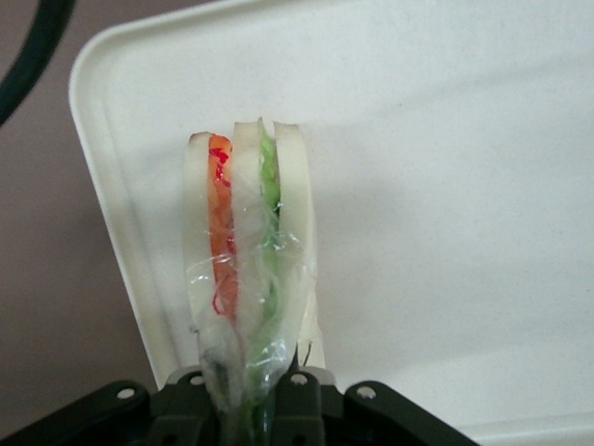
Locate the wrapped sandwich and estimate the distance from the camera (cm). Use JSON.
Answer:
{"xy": [248, 266], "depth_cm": 12.5}

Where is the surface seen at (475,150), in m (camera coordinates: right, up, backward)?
(0.088, 0.036, -0.199)

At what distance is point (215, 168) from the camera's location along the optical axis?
0.142m

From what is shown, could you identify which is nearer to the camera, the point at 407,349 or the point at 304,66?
the point at 304,66

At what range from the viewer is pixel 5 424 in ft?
0.857

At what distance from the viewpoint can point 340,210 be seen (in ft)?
0.688

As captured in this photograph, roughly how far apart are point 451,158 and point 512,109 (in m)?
0.036

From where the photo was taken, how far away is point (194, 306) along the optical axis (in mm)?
123

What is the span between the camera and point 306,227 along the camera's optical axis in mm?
140

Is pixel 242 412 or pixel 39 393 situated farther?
pixel 39 393

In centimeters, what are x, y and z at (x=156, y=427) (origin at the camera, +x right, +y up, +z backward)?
(-3.2, -4.6, -9.0)

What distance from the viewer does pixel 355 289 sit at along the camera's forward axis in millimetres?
221

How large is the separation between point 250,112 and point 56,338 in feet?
0.594

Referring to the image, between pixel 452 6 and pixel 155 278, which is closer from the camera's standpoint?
pixel 452 6

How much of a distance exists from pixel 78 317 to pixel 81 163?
0.093 metres

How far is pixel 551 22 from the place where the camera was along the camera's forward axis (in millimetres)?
183

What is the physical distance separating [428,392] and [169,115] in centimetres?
21.0

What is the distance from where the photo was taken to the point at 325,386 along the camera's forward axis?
4.87 inches
